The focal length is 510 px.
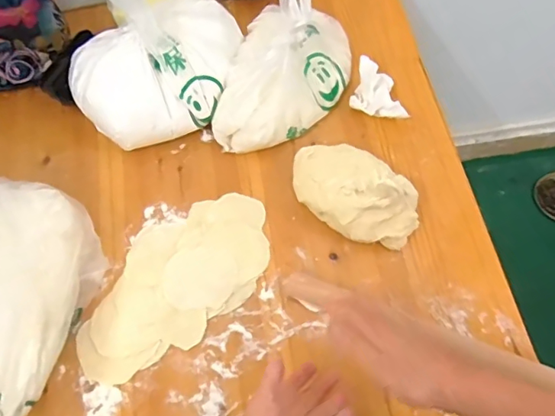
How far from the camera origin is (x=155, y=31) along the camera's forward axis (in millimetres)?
604

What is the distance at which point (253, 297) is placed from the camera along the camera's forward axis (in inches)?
23.14

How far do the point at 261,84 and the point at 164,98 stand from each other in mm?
120

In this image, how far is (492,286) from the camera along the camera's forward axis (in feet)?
1.868

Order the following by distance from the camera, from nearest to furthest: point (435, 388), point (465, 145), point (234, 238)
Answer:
1. point (435, 388)
2. point (234, 238)
3. point (465, 145)

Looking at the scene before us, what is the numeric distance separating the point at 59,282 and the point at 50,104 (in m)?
0.292

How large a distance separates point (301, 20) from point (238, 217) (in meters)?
0.240

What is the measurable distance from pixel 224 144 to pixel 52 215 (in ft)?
0.725

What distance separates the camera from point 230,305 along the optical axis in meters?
0.583

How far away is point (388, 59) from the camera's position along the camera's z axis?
2.382 ft

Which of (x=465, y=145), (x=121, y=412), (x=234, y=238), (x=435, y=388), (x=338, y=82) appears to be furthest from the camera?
(x=465, y=145)

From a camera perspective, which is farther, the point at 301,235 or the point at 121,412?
the point at 301,235

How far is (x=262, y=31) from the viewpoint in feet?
2.194

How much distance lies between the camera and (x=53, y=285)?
1.813 feet

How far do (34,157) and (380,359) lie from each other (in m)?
0.536

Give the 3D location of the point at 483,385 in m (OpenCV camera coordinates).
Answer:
(0.147, 0.127, 0.363)

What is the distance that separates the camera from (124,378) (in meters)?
0.559

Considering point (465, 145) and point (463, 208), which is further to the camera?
point (465, 145)

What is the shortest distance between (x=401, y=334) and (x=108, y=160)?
454mm

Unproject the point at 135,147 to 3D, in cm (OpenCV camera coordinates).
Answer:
(-18.0, -7.7, 65.8)

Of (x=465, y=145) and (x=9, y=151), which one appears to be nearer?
(x=9, y=151)

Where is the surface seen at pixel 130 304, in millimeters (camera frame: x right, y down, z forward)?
(-164, 107, 577)

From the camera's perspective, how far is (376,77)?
0.678 meters
